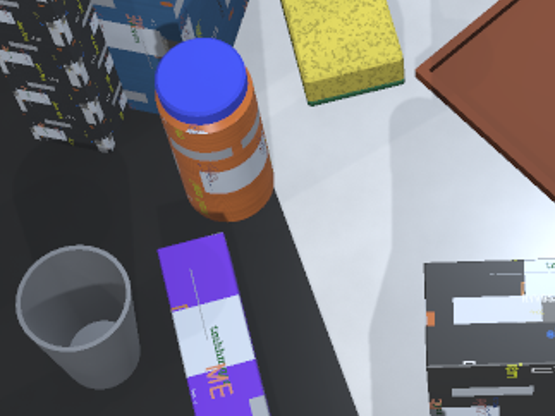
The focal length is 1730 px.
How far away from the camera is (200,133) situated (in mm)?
1093

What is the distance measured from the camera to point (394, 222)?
1.199 meters

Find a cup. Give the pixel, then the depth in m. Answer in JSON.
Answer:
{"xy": [81, 313], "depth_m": 1.170}

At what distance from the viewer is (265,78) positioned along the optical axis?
1263 millimetres

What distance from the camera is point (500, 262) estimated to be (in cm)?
88.1

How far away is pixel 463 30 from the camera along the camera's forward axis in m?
1.251
